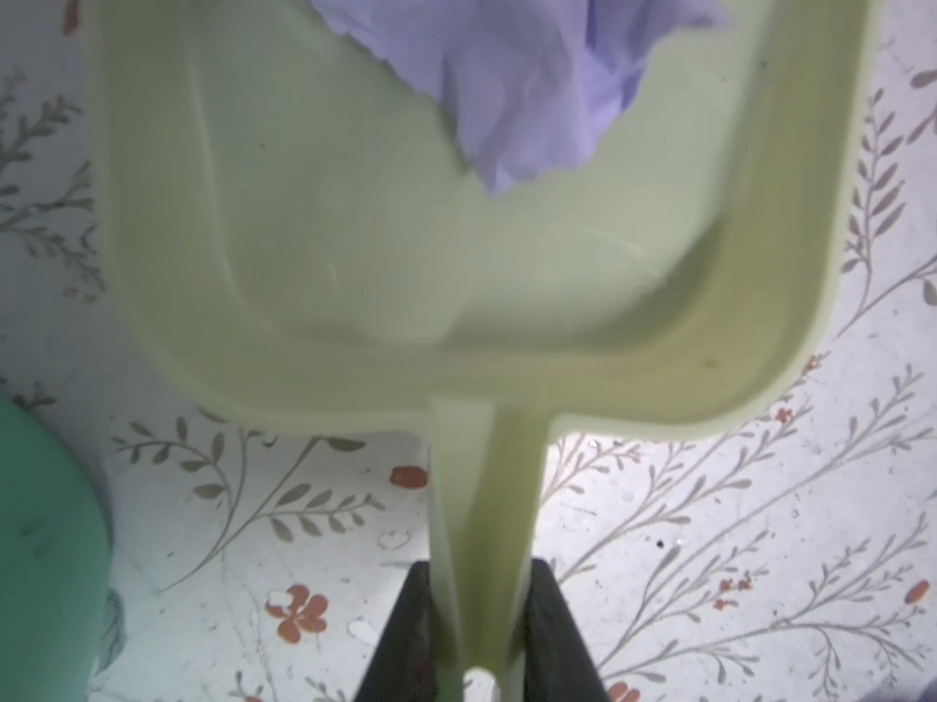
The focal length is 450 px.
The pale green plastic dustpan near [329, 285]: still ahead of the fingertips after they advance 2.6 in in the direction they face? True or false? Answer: False
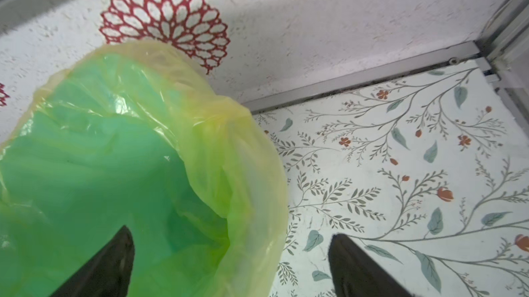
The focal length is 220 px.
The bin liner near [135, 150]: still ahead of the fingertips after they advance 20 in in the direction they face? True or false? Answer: False
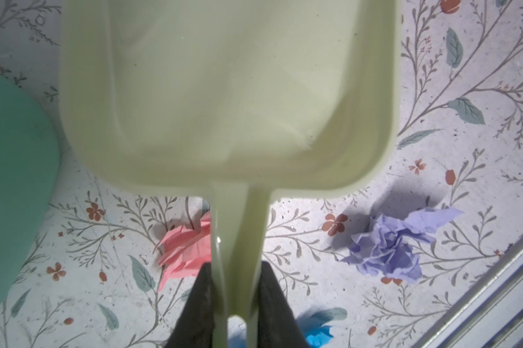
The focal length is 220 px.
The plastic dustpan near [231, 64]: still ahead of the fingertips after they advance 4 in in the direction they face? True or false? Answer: False
